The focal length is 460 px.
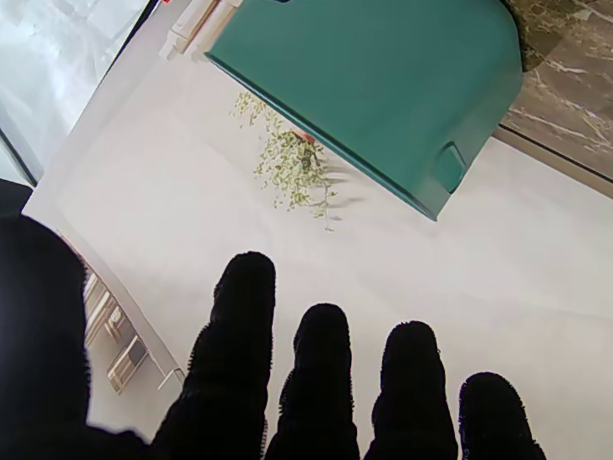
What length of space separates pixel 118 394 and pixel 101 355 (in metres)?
0.105

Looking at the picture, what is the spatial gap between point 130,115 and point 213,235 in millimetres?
457

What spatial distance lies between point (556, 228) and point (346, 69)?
1.303 feet

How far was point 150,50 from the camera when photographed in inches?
45.45

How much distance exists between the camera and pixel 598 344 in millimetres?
538

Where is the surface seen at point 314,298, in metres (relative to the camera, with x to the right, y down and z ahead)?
(0.013, 0.112, 0.746)

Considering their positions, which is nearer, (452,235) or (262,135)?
(452,235)

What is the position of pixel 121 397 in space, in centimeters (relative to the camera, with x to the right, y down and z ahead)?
(-38.2, 34.6, 91.1)

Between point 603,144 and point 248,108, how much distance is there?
24.71 inches

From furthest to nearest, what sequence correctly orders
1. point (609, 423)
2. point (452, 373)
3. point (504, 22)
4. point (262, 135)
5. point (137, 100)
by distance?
point (137, 100) > point (262, 135) > point (452, 373) > point (609, 423) > point (504, 22)

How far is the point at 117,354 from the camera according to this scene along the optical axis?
3.097 feet

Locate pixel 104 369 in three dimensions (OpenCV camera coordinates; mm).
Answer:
(-437, 301, 955)

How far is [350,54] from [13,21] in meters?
3.124

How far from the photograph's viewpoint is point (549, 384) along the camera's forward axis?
0.550 meters

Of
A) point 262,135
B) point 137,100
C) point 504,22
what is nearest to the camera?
point 504,22

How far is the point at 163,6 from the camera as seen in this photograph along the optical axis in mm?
1183

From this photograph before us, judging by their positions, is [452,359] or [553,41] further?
[452,359]

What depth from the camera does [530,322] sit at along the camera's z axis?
0.580 metres

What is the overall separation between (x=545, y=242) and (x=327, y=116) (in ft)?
1.305

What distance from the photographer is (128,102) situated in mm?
1152

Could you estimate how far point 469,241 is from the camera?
2.110 ft

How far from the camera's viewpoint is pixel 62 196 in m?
1.208
